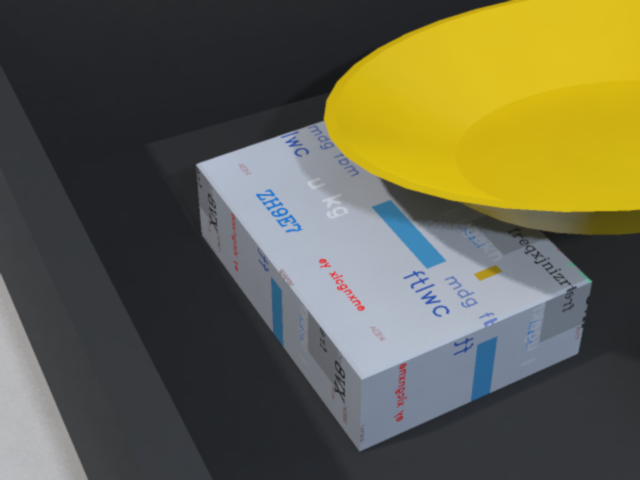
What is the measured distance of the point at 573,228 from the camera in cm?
31.4

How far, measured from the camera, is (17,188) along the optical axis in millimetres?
295

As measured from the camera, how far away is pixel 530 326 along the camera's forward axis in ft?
1.092

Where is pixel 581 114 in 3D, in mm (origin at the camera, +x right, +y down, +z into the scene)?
(76, -36, 374)

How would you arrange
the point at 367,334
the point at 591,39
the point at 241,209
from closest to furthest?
the point at 367,334
the point at 241,209
the point at 591,39

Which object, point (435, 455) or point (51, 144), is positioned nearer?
point (435, 455)

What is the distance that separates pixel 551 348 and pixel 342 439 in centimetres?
6.2

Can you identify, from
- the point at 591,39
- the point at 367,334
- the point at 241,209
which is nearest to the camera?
the point at 367,334

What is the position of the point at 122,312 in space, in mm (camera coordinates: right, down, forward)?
(-41, 15, 265)

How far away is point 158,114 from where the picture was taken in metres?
0.417

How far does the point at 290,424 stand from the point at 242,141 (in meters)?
0.120

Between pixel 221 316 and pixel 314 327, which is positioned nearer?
pixel 314 327

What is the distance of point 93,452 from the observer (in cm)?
29.7

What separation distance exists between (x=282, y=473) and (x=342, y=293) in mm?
48

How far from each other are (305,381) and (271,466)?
30mm

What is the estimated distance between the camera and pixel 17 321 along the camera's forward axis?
369 mm

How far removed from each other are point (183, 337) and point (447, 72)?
11.4 centimetres

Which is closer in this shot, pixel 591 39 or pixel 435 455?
pixel 435 455

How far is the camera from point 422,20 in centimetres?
44.2

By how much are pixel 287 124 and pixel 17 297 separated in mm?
118

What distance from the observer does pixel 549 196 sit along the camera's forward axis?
1.086 ft

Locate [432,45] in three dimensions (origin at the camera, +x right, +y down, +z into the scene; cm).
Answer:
(3.5, -6.0, 39.8)

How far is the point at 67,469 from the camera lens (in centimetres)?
33.0
